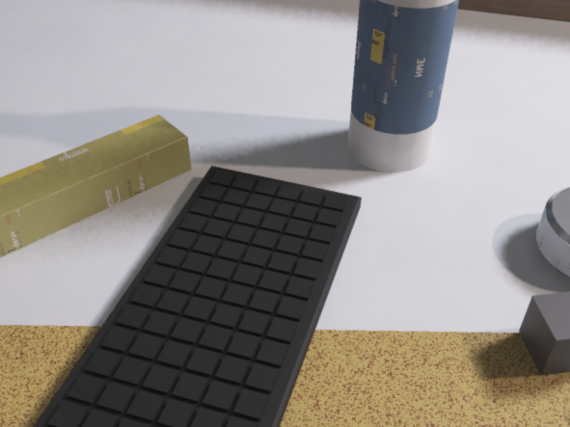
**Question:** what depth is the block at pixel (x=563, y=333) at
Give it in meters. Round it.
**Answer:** 0.39 m.

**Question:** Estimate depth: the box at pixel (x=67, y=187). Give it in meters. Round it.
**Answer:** 0.50 m.

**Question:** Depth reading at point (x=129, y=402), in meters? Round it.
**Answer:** 0.38 m.

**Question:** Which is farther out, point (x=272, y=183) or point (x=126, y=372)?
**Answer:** Point (x=272, y=183).

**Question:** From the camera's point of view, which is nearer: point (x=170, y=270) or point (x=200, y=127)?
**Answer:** Point (x=170, y=270).

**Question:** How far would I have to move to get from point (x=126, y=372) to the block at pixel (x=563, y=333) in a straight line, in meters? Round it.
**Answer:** 0.26 m.

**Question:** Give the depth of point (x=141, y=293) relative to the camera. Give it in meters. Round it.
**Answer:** 0.44 m.

